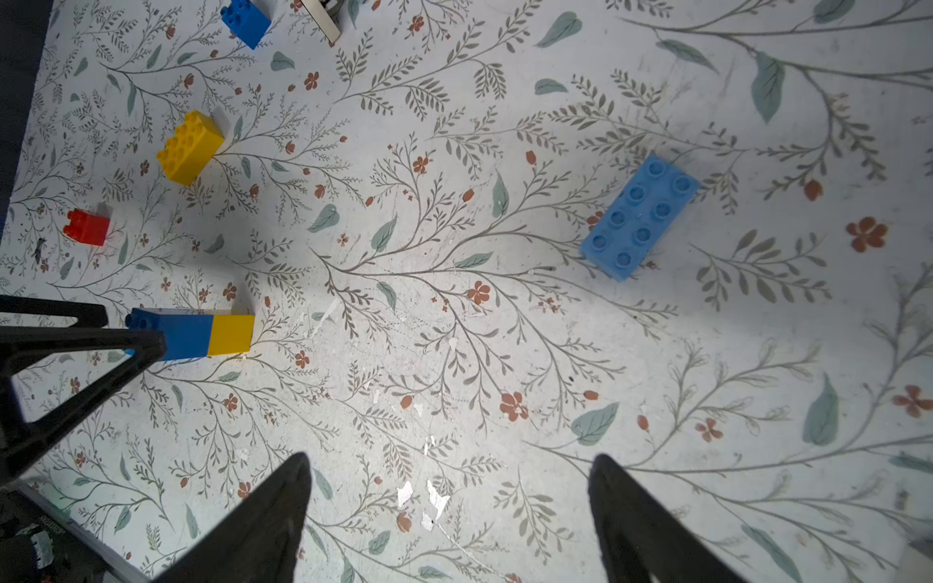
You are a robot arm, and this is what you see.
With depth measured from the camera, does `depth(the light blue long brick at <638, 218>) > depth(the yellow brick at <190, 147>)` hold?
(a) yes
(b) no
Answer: (b) no
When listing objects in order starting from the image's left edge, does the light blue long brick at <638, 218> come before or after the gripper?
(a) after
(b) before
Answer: (a) after
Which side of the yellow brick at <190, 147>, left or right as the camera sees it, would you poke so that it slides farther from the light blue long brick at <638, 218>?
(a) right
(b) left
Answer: (a) right
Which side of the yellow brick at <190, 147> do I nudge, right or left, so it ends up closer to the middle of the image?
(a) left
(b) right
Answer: (a) left
